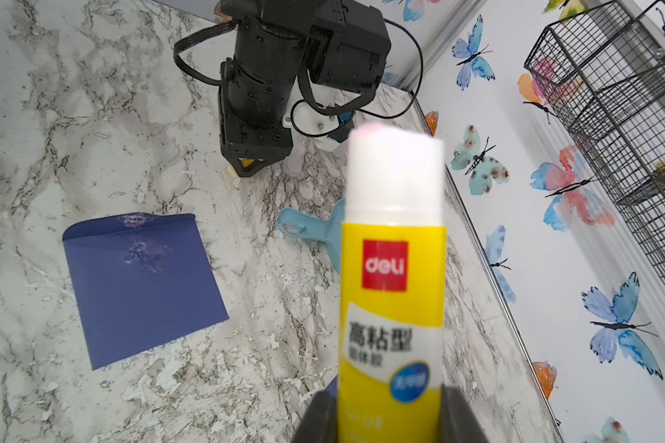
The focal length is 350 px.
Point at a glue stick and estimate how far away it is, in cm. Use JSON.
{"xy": [393, 281], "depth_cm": 6.5}
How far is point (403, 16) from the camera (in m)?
0.765
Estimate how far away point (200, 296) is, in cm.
35.1
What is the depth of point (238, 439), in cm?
31.3
